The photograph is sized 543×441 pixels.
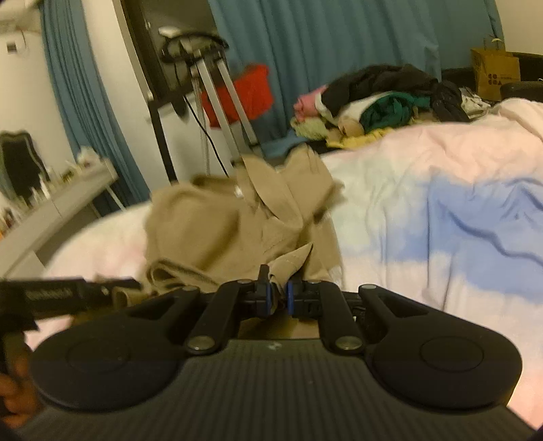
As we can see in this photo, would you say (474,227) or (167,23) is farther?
(167,23)

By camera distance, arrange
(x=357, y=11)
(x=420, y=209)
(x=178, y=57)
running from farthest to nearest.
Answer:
(x=357, y=11) > (x=178, y=57) > (x=420, y=209)

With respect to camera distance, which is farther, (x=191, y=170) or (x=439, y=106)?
(x=191, y=170)

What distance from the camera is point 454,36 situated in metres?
0.829

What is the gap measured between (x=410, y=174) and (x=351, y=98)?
68.9 cm

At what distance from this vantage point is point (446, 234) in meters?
0.179

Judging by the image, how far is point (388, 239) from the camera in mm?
205

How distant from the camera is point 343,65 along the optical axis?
107.9 cm

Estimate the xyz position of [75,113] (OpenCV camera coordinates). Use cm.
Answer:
(-139.1, -66.8, 124.7)

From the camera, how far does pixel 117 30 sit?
42.19 inches

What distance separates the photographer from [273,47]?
1069 mm

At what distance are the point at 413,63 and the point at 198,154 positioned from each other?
1315 millimetres

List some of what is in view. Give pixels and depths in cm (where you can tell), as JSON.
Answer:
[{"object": "white shelf", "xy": [61, 204], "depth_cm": 93.4}, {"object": "brown paper bag", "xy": [495, 71]}]

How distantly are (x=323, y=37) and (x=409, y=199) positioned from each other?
115.3cm

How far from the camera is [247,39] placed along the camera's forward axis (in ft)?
3.430

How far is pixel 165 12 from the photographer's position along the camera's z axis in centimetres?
112.1

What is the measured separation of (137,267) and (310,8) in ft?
4.255

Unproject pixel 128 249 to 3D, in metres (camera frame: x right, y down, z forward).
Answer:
(-0.212, 0.059, 0.320)
